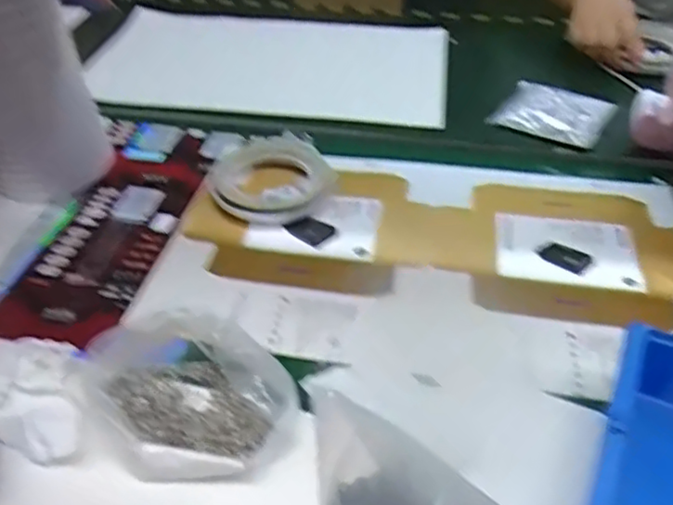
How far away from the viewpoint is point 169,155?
2.481ft

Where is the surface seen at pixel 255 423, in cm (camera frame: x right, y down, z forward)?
(-5.8, 12.2, 46.7)

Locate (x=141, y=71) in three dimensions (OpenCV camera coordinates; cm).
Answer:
(-24.3, -22.5, 81.0)

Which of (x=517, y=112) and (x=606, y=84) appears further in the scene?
(x=606, y=84)

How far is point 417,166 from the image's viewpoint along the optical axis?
0.730 meters

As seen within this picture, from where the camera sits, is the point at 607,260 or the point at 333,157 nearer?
the point at 607,260

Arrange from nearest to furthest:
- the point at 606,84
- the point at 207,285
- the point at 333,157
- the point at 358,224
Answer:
the point at 207,285 < the point at 358,224 < the point at 333,157 < the point at 606,84

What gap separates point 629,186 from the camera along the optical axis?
694 millimetres

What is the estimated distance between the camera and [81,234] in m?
0.651

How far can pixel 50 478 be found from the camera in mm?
434

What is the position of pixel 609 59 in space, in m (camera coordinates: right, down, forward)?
(0.365, -0.258, 0.897)

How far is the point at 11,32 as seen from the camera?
1.781ft

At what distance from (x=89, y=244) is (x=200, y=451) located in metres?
0.291

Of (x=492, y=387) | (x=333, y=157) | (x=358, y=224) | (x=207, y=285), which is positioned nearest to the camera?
(x=492, y=387)

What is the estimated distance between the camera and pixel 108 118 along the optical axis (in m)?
0.762

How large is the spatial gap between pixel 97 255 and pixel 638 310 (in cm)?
50.2

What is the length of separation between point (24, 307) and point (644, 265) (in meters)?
0.563

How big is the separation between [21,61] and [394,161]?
15.26 inches

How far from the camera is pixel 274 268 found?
2.030 feet

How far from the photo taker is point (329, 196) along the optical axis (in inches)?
26.56

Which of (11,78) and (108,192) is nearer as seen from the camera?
(11,78)

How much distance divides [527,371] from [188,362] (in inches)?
10.71

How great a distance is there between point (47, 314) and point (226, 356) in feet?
0.641
